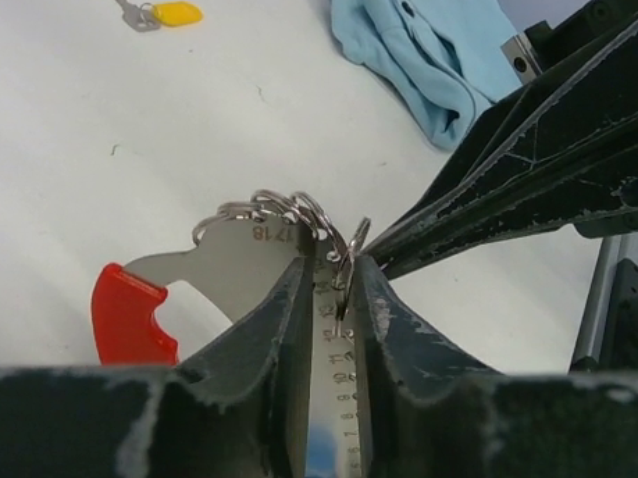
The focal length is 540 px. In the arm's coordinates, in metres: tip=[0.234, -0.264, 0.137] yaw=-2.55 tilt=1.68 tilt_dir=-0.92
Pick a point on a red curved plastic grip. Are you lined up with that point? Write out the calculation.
Red curved plastic grip: at (129, 336)
Where the gripper would land if lowered vertically: (187, 439)
Offset right in the image ≈ -0.039 m
Offset up in the image ≈ 0.006 m
Image right, in the arm's axes = (cos(yaw), sin(yaw)) = (cos(-2.55), sin(-2.55)) = (-0.830, -0.558)
Image up, in the arm's axes = (-sin(yaw), cos(yaw)) = (0.558, -0.830)
Move = offset right × image right + offset up × image up = -0.039 × (-0.830, -0.558) + 0.006 × (0.558, -0.830) = (0.036, 0.017) m
Target = tip + move = (0.234, -0.264) + (0.036, 0.017) = (0.270, -0.247) m
Distance to move = √(0.036² + 0.017²) = 0.040 m
Lined up (within 0.02 m)? 0.040 ≥ 0.02, so no
